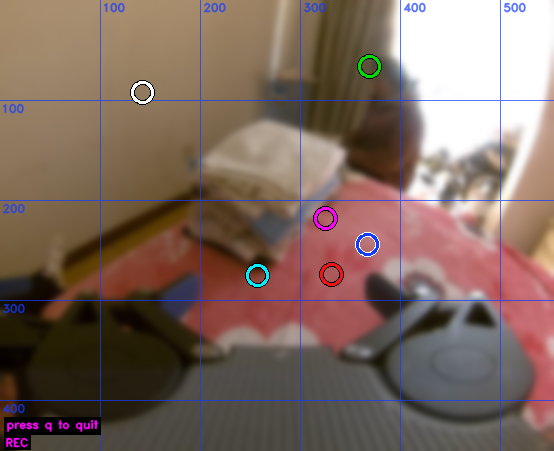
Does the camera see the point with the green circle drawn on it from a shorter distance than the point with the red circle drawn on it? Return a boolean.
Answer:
false
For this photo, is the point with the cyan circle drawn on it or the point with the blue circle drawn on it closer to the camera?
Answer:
point with the cyan circle drawn on it
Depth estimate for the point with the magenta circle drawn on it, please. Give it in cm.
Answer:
76.8
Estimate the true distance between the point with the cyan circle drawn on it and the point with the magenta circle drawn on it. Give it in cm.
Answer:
31.0
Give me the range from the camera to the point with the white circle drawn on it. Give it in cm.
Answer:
113.0
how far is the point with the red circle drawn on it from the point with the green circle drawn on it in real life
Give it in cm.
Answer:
243.3
